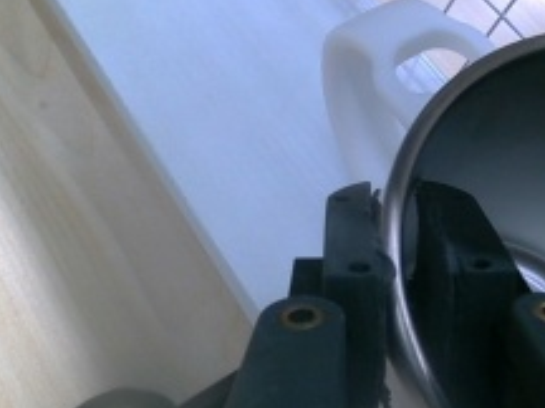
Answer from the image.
Depth of point 251,86 from the viewer in cm? Answer in JSON.
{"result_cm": 22.9}
How far into the scene is point 220,157, counting from the camera in cm? Answer in JSON.
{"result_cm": 20.6}
Tell me the distance from the viewpoint to point 493,384. Answer in cm. Answer in JSON.
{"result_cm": 7.5}
What's the distance from my viewpoint to point 29,81 in cm? Answer in JSON.
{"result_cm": 22.3}
Distance of point 170,159 from the lens in cm? Answer in JSON.
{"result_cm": 20.0}
what depth is point 29,119 at
Answer in cm. Answer in JSON.
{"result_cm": 21.3}
Along the viewing direction, how far away is point 74,157 in cm? Answer in JSON.
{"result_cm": 20.9}
